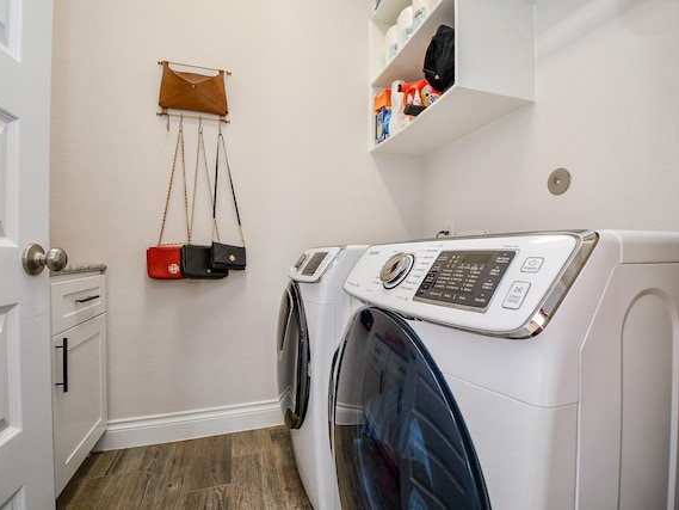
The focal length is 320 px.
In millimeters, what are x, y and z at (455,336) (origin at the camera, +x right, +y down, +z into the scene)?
(174, 122, 475)

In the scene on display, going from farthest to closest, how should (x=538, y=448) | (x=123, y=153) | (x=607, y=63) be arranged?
(x=123, y=153)
(x=607, y=63)
(x=538, y=448)

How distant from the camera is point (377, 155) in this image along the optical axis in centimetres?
190

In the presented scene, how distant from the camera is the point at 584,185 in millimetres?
1037

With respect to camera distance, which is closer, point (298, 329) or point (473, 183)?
point (298, 329)

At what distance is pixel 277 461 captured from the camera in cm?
140

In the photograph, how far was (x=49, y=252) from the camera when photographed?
72 cm

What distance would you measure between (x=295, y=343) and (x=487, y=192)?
3.51ft

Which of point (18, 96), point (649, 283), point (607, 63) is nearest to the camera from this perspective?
point (649, 283)

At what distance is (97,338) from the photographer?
1.39 metres

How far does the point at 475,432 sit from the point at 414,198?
1.67 m

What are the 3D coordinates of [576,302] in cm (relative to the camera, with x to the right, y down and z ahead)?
(28, 6, 38)

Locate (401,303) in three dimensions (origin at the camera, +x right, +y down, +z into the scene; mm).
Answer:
(113, 89, 578)

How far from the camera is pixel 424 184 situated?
1.97m

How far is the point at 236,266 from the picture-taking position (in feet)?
5.05

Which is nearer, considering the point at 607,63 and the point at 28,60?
the point at 28,60

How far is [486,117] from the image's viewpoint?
1.37 meters

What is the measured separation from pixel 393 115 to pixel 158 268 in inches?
53.9

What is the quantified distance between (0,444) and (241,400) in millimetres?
1152

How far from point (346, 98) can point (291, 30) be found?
0.46 meters

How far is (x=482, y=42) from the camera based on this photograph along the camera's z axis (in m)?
1.14

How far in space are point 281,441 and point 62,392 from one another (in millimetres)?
933

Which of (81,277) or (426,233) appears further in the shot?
(426,233)
